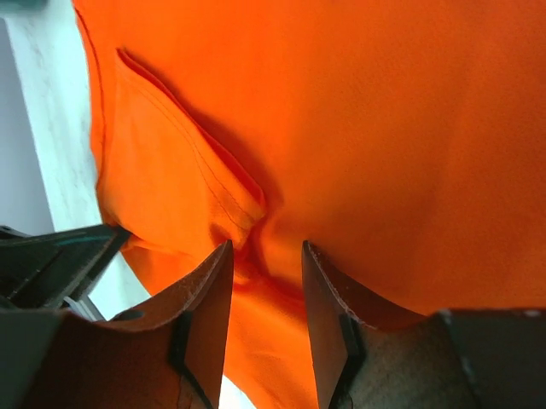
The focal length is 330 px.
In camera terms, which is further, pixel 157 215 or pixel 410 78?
pixel 157 215

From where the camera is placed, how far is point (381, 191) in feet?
0.382

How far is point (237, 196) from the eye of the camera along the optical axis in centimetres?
15.5

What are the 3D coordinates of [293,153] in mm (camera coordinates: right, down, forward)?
(9, -21, 138)

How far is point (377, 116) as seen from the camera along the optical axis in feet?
0.364

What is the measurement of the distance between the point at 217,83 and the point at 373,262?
0.357 ft

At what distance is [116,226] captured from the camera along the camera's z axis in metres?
0.268

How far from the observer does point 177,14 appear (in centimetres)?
17.0

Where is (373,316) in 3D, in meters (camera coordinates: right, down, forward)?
(0.022, 0.024, 0.071)

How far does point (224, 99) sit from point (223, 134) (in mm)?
17

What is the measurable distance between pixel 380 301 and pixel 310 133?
71 mm

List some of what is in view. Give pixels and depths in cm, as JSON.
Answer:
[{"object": "orange shirt", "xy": [384, 128], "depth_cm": 11.0}]

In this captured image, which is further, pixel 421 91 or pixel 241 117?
pixel 241 117

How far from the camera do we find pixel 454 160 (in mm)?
98

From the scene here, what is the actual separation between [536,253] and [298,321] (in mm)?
99

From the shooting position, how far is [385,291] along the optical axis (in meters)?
0.126

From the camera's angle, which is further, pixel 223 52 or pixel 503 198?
pixel 223 52

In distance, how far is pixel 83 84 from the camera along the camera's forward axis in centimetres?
30.3
